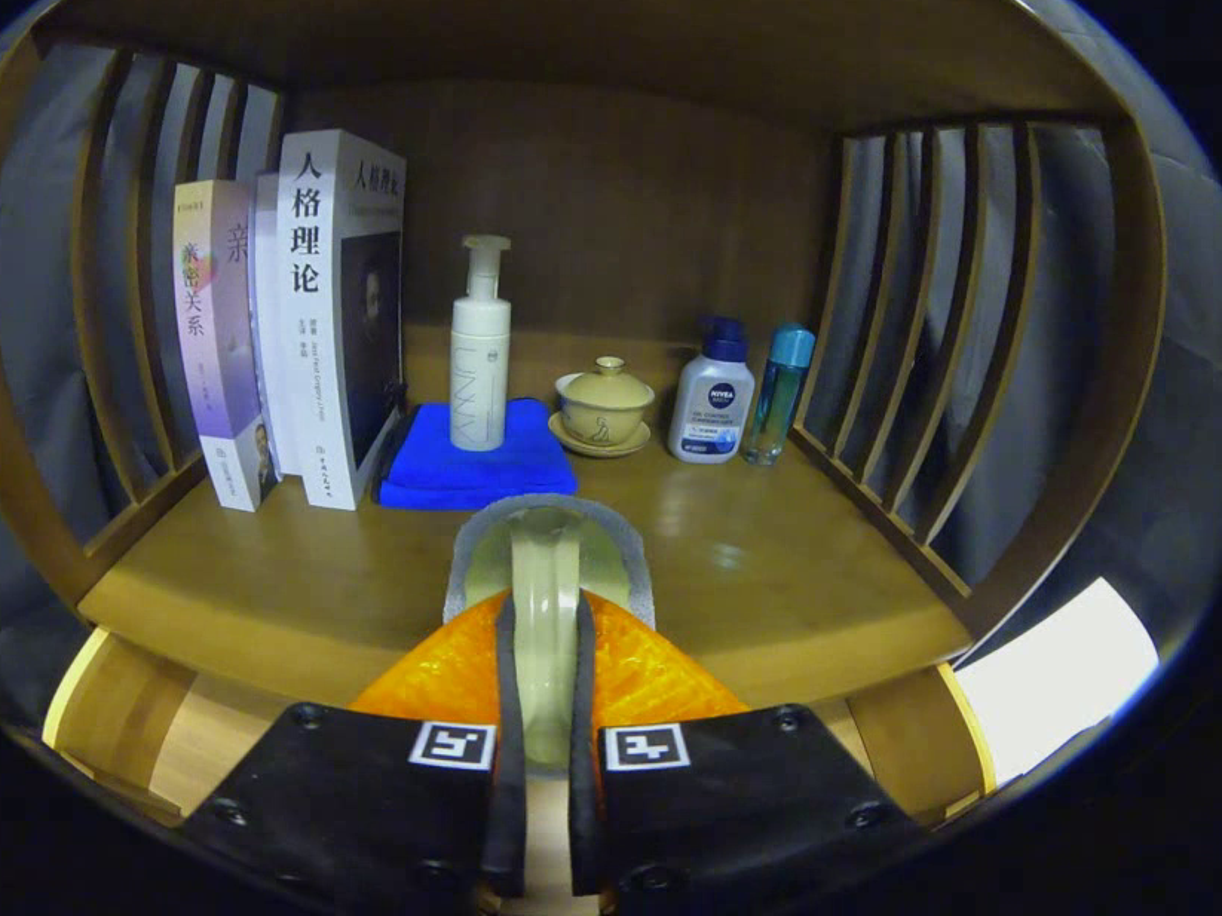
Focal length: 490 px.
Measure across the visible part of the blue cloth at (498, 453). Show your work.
Real size ≈ 12.0 cm
Endpoints: (394, 460), (561, 450)
Size in the image = √((561 - 394)² + (460 - 450)²) = 167 px
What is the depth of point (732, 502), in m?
0.346
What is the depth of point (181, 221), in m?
0.191
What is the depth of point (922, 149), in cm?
23.5
